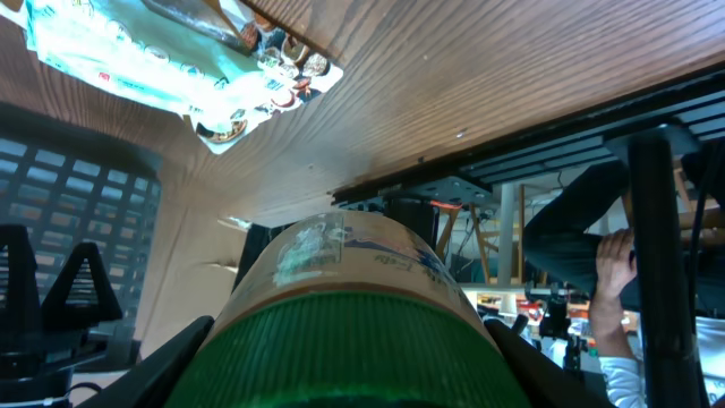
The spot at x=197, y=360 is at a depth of 67 millimeters.
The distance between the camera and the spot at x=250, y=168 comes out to 525 millimeters.
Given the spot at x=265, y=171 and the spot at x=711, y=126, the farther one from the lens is the spot at x=265, y=171.
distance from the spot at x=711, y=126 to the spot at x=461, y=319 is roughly 290 millimeters
